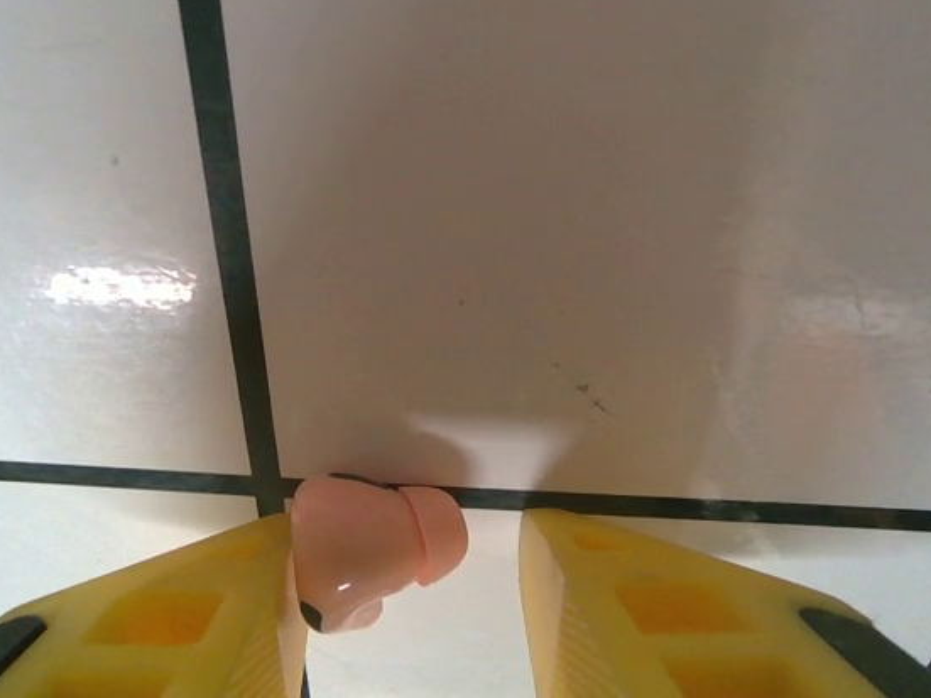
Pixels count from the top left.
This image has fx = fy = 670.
From the fingertips, the distance to the glossy white floor tile at (44,321) comes to 5.6 cm.
The lateral and vertical move bringing the gripper in line with the pink earbud is 0.5 cm to the left and 0.9 cm up.
In camera coordinates, the pink earbud has a depth of 8.2 cm.
